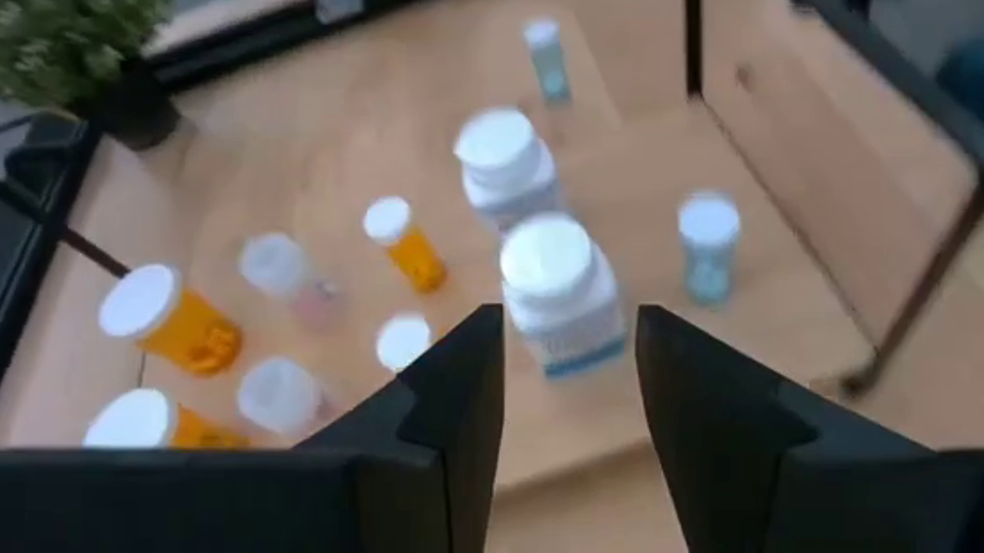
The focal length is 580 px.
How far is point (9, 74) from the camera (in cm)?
46.6
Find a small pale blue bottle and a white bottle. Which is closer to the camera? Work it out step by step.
Small pale blue bottle: at (710, 214), depth ≈ 25.4 cm
White bottle: at (558, 282), depth ≈ 22.9 cm
Compare the depths: 22.9 < 25.4
Closer to the camera: white bottle
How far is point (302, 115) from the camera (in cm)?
56.9
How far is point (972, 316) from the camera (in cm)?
30.2
